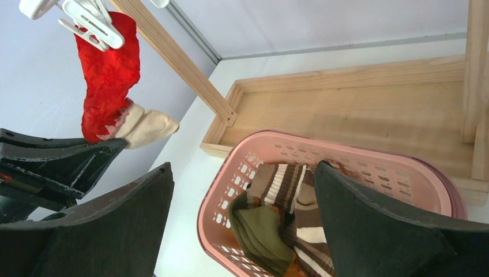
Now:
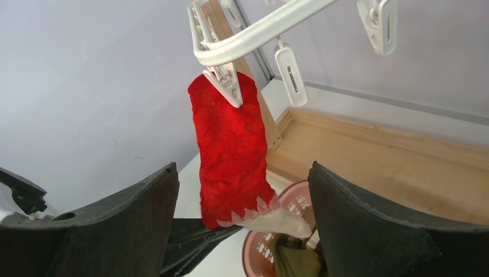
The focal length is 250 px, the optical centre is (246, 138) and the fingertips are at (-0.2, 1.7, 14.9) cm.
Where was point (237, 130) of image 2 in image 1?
[116, 66]
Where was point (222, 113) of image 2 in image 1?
[106, 52]
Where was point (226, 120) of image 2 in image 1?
[108, 57]
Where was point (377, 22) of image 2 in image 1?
out of view
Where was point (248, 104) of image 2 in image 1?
[127, 43]
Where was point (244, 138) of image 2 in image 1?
[121, 72]
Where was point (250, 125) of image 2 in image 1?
[127, 61]
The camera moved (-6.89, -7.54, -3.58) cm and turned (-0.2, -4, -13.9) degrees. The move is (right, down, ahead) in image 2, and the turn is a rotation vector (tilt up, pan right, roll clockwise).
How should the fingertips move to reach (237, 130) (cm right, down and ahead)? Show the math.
Match in image 1: (116, 66)
Lens distortion: small
With the camera's turn undone = (116, 66) rotated by (0.2, 4, 13.9) degrees = (157, 41)
Shift in y = 41 − 130 = -89 px
Pixels from centre = 41 − 138 = -97 px
Depth = (focal length × move down − pixels from centre × move ahead) / shift = (250 × (-7.54) − (-97) × (-3.58)) / (-89) = (-1885 − 347.26) / (-89) = -2232.26 / (-89) = 25.1 cm
Right of the camera = (x − centre x) × depth / focal length = (237 − 246) × 25.1 / 250 = -0.9 cm
Down from the camera = (y − centre y) × depth / focal length = (130 − 138) × 25.1 / 250 = -0.8 cm
From the fingertips = (right, down, depth) − fingertips = (-0.9, -0.8, 25.1) − (-0.2, 1.7, 14.9) = (-0.7, -2.5, 10.2) cm
Would closing now pinch that exact spot? no
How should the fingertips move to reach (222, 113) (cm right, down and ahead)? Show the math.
Match in image 1: (106, 52)
Lens distortion: small
With the camera's turn undone = (106, 52) rotated by (0.2, 4, 13.9) degrees = (151, 26)
Shift in y = 26 − 113 = -87 px
Pixels from centre = 26 − 138 = -112 px
Depth = (focal length × move down − pixels from centre × move ahead) / shift = (250 × (-7.54) − (-112) × (-3.58)) / (-87) = (-1885 − 400.96) / (-87) = -2285.96 / (-87) = 26.3 cm
Right of the camera = (x − centre x) × depth / focal length = (222 − 246) × 26.3 / 250 = -2.5 cm
Down from the camera = (y − centre y) × depth / focal length = (113 − 138) × 26.3 / 250 = -2.6 cm
From the fingertips = (right, down, depth) − fingertips = (-2.5, -2.6, 26.3) − (-0.2, 1.7, 14.9) = (-2.3, -4.3, 11.4) cm
Would closing now pinch that exact spot? no
